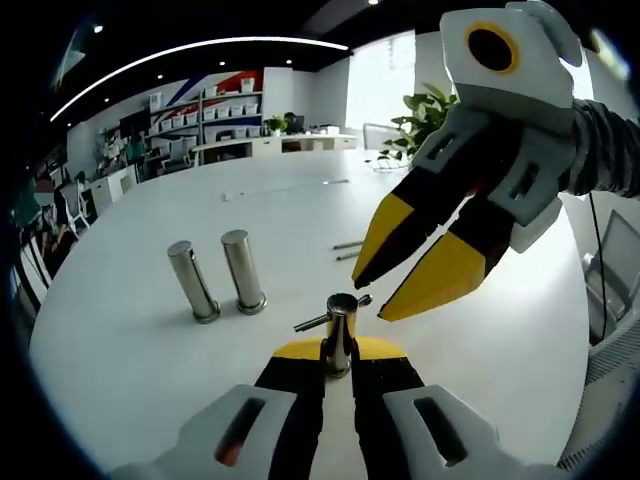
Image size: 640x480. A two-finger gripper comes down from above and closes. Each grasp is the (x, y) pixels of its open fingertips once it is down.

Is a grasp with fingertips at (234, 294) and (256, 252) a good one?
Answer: Yes

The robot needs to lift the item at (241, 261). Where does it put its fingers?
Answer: [[217, 279], [269, 265]]

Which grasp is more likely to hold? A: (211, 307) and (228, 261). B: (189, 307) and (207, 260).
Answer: B

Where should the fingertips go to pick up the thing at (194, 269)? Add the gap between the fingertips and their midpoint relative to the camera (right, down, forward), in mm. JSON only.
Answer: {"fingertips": [[169, 293], [215, 271]], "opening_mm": 43, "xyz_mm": [-106, 28, 132]}

